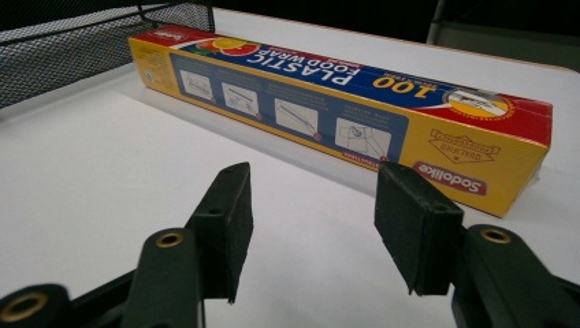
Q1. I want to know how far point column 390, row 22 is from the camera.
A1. About 167 centimetres from the camera.

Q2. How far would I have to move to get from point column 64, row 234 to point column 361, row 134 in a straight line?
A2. Approximately 20 centimetres.

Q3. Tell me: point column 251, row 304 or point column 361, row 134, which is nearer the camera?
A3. Point column 251, row 304, I think.

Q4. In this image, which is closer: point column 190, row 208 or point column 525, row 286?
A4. I'd say point column 525, row 286.

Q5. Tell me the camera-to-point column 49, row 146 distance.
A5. Around 24 centimetres.

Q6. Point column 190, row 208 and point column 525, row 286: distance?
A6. That's roughly 17 centimetres.

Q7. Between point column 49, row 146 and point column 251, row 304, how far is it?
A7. Looks like 22 centimetres.

